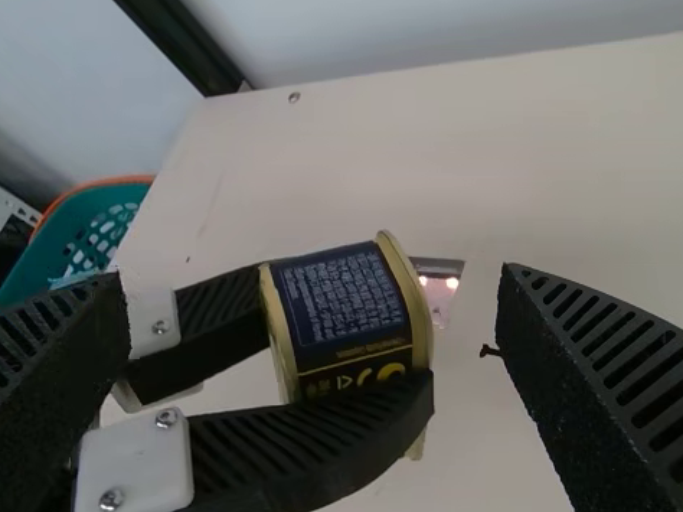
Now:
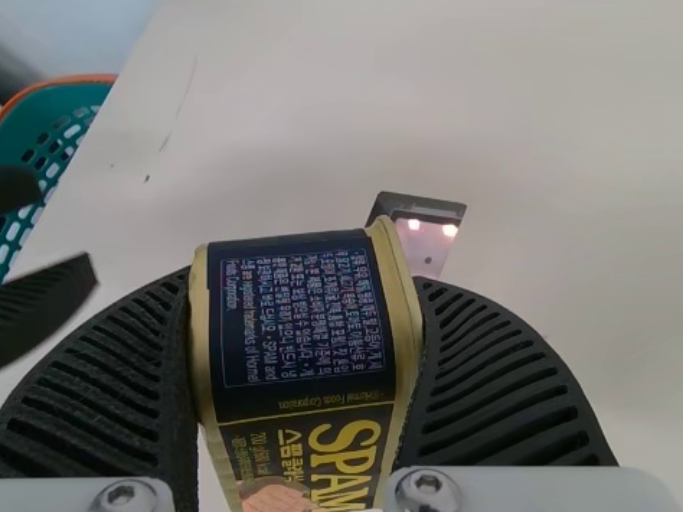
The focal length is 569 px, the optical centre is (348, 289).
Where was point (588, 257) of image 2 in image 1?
hidden
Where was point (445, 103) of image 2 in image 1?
[440, 182]
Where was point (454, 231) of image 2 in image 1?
[456, 283]
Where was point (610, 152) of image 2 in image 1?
[575, 212]
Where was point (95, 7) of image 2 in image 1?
[128, 121]
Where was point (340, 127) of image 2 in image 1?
[354, 207]
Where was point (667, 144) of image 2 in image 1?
[619, 203]
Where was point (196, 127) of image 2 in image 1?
[229, 215]
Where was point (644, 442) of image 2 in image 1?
hidden
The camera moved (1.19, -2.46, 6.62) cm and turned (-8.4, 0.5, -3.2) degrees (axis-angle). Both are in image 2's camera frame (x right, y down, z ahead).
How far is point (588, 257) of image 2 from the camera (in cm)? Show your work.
Same point in image 1: hidden, so can't triangulate
Depth: about 29.0 cm
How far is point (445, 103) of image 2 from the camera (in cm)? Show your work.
Same point in image 1: (440, 182)
Lens distortion: small
With the camera's turn undone = (440, 182) rotated by (8.4, -0.5, 3.2) degrees = (447, 98)
Parallax in y = 98 - 103 = -5 px, too small to triangulate
Depth: about 36.9 cm
